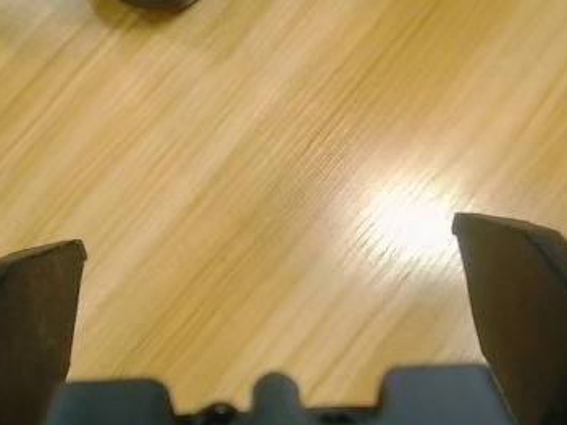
1. Camera distance of the spot at pixel (315, 147)? Reply in plain English.
The image puts the spot at pixel (315, 147) at a depth of 27.5 centimetres.
2. Guess how far the spot at pixel (223, 84) is from the lens. Reply in plain English.
Measured from the camera, the spot at pixel (223, 84) is 27.9 centimetres away.
3. Quick sanity check: the spot at pixel (357, 79) more than 40 centimetres out from the camera? (Y/N)
N
4. I'm checking: the spot at pixel (564, 372) further than 3.8 centimetres from the camera? (Y/N)
Y
5. Distance of the spot at pixel (512, 76) from the lens? Reply in plain English.
The depth at the spot at pixel (512, 76) is 29.5 centimetres.
6. What's the distance from my viewpoint to the spot at pixel (107, 65)? Reply in plain English.
Seen from the camera, the spot at pixel (107, 65) lies at a depth of 27.6 centimetres.
7. What distance is the spot at pixel (343, 401) from the camera at? Reply in plain English.
Measured from the camera, the spot at pixel (343, 401) is 24.1 centimetres away.
